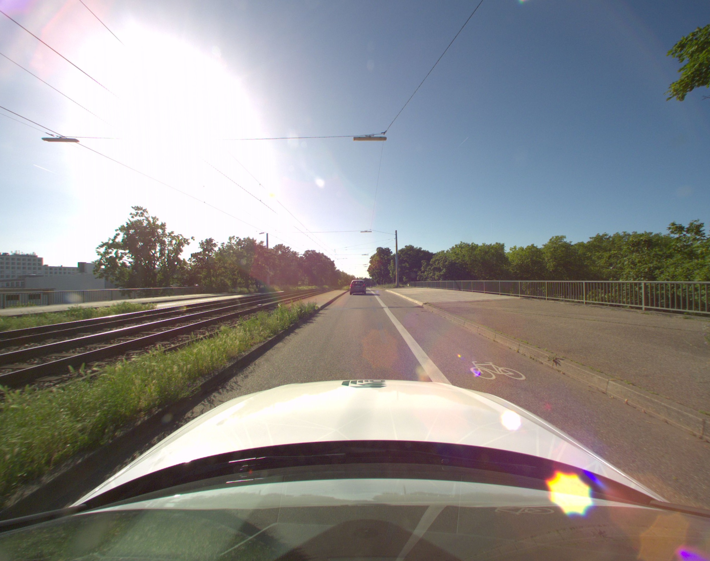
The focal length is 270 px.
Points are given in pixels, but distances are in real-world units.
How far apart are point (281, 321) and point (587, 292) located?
12.3 meters

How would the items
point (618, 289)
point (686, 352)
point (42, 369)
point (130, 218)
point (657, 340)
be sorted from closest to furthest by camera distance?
1. point (42, 369)
2. point (686, 352)
3. point (657, 340)
4. point (618, 289)
5. point (130, 218)

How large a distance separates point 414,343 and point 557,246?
67290mm

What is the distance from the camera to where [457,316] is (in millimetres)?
9489

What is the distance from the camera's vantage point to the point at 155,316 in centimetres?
981

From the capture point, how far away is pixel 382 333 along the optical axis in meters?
7.44

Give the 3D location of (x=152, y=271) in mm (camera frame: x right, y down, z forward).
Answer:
(-45319, -1729, 58014)

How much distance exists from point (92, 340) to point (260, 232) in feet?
112

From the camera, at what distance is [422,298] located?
17881 millimetres

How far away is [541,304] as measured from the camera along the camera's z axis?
1180 centimetres

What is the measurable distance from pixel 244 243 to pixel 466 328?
38988 millimetres

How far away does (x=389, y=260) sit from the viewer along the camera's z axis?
68386mm

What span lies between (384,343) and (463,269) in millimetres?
38359

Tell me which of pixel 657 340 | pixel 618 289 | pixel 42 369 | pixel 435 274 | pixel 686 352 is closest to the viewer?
pixel 42 369

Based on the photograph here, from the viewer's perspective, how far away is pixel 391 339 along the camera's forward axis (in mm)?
6737

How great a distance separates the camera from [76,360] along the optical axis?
424cm

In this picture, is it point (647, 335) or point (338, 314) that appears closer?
point (647, 335)

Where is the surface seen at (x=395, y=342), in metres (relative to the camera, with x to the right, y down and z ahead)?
(0.85, 1.50, 6.35)

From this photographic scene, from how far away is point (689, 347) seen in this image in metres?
4.68

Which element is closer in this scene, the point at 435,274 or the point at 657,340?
the point at 657,340

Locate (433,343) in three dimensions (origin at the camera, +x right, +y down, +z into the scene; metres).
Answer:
(1.76, 1.52, 6.33)

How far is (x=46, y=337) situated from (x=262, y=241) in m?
41.3
